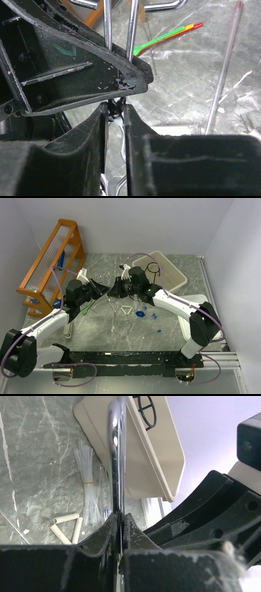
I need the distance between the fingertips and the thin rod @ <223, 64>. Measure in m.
about 0.197 meters
